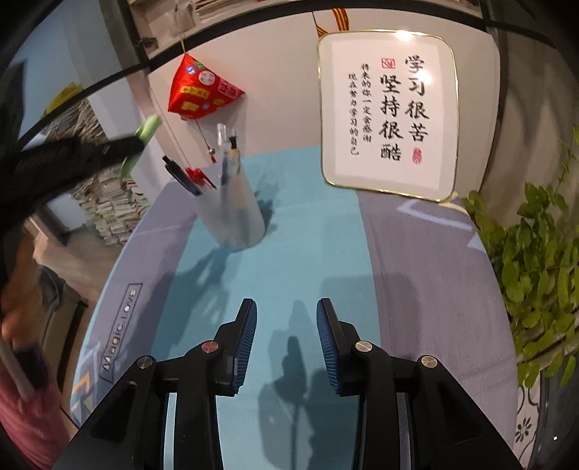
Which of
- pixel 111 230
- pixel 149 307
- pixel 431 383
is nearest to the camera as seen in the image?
pixel 431 383

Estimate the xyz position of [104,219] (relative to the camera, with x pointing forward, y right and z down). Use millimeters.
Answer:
(1122, -1244, -184)

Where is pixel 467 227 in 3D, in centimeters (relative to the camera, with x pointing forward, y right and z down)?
(21.4, 22.7, -2.5)

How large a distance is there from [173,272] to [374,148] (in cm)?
32.3

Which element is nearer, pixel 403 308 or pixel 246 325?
pixel 246 325

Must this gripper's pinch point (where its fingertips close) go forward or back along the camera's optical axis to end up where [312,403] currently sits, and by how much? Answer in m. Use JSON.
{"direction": "forward", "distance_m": 0.021}

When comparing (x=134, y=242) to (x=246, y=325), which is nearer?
(x=246, y=325)

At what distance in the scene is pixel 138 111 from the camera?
479 millimetres

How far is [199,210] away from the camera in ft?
0.751

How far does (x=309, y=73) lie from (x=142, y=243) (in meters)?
0.549

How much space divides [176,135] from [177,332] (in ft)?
2.192

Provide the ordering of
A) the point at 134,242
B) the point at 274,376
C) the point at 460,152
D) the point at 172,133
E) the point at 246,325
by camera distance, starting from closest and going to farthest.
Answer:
the point at 246,325
the point at 274,376
the point at 134,242
the point at 460,152
the point at 172,133

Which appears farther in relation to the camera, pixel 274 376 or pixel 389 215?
pixel 389 215

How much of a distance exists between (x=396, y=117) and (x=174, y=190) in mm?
454

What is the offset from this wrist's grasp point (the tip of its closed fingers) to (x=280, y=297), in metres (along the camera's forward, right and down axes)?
(0.096, -0.008, 0.015)

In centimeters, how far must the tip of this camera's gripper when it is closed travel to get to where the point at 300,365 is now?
8.2

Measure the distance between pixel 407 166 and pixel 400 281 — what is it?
15.5cm

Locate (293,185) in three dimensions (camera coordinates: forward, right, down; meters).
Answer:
(0.342, 0.008, -0.097)

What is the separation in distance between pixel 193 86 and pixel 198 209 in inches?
15.49

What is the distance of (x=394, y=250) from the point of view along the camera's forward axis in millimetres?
226

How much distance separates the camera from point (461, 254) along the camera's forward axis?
0.197 meters

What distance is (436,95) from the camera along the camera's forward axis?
0.607 ft

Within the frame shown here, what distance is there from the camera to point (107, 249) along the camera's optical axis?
135.6cm

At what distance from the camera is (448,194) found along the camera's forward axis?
0.773ft

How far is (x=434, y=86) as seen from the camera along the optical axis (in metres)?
0.180

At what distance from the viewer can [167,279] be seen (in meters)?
0.278

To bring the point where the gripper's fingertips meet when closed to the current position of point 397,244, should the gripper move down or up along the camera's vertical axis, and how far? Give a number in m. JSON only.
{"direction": "up", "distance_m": 0.039}
